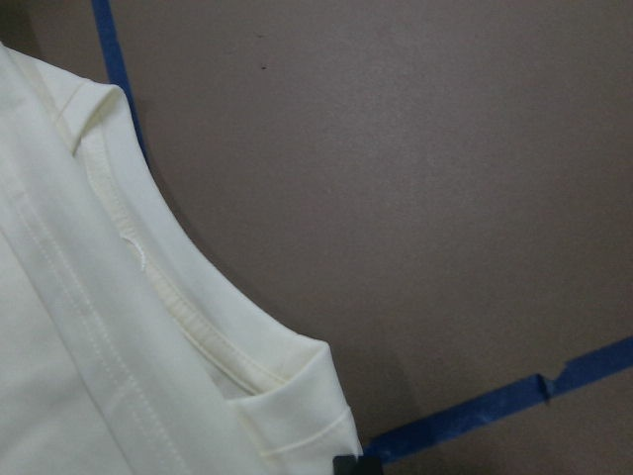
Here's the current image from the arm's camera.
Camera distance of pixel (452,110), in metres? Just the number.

0.217

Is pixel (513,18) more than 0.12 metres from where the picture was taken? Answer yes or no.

yes

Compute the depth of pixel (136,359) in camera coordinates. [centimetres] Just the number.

17.5

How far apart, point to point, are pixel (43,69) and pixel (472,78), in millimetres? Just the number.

227

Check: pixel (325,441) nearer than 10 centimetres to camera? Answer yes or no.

no

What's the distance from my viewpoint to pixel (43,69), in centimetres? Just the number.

24.9

